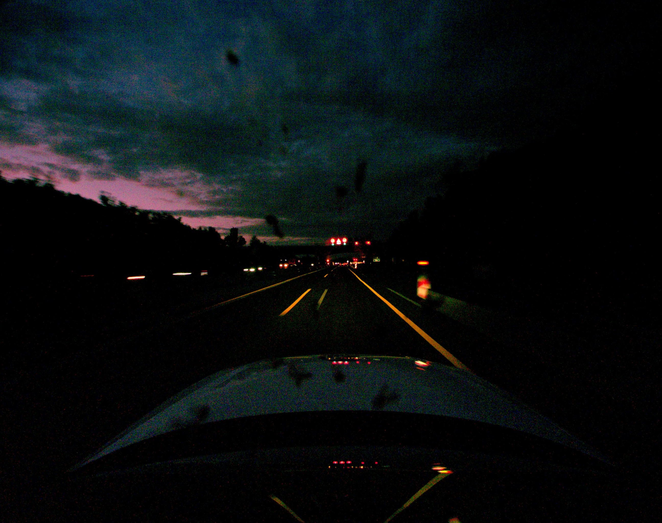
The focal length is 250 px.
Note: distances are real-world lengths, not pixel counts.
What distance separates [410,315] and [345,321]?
1926 millimetres

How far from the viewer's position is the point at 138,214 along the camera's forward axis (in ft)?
171

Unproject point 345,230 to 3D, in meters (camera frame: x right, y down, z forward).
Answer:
(2.92, -8.79, 75.74)

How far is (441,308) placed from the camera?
702cm

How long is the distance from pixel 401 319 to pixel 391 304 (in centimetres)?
223

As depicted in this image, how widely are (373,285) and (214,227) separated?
76.3 m

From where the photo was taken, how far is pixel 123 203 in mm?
48324

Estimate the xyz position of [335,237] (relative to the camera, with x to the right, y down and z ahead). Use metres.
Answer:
(-0.04, -6.91, 75.91)

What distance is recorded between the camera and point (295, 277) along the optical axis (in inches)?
982

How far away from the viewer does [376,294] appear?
36.9 ft

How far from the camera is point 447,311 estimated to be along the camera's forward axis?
665 centimetres

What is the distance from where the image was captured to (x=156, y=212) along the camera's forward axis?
49.6m

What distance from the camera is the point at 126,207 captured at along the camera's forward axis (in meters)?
48.0

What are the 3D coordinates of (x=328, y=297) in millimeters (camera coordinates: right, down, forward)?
(-324, 1598, 10605)

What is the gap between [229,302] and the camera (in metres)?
9.84

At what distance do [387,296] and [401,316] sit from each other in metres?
3.78

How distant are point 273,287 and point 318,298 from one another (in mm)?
5863

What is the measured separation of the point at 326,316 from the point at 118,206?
194ft
